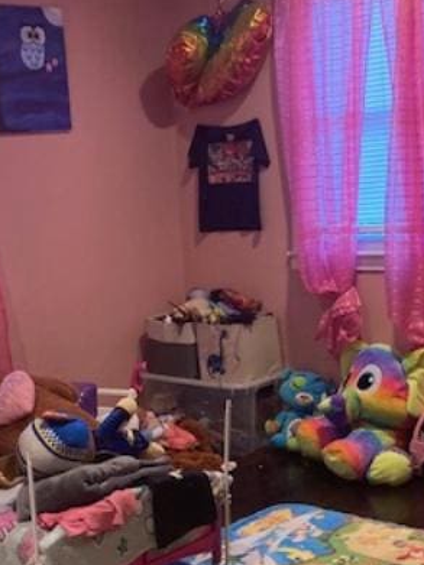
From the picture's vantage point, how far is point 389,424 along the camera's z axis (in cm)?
421

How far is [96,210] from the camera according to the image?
476 centimetres

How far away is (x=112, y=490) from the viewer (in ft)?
9.57

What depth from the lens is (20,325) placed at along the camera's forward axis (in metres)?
4.41

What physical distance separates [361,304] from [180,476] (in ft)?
5.72

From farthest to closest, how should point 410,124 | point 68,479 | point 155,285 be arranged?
point 155,285 > point 410,124 > point 68,479

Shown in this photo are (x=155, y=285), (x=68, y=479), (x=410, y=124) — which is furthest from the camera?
(x=155, y=285)

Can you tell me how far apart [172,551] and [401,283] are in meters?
1.76

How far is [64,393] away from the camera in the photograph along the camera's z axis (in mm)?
3798

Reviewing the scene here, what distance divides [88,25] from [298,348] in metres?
1.79

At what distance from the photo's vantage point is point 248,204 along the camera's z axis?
4.88m

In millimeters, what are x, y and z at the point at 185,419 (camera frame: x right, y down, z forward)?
(-107, 567, 4068)

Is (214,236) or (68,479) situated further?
(214,236)

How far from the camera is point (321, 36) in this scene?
4465 millimetres

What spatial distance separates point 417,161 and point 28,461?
2171 millimetres

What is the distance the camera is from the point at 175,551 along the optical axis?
120 inches

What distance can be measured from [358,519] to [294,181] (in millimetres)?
1682

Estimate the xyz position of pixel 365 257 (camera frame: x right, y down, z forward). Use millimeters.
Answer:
(678, -103, 4504)

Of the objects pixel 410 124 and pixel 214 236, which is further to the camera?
pixel 214 236

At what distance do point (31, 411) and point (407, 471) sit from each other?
1558 mm

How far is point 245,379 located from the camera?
4.61 m

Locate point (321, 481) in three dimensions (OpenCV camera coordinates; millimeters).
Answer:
(459, 831, 4104)

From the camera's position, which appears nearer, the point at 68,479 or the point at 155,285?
the point at 68,479
